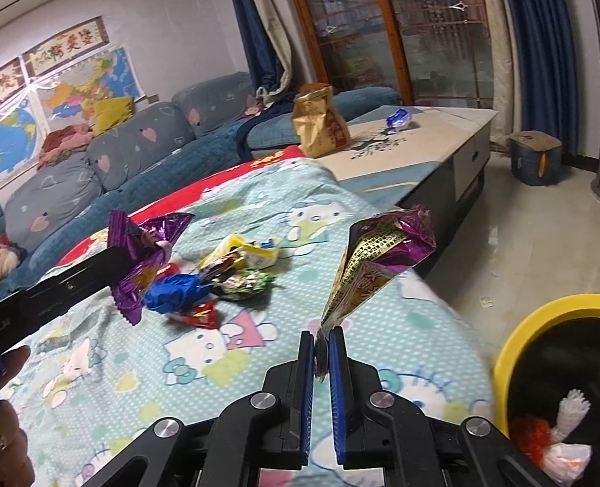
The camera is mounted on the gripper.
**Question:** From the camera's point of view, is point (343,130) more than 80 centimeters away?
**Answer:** yes

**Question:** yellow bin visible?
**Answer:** yes

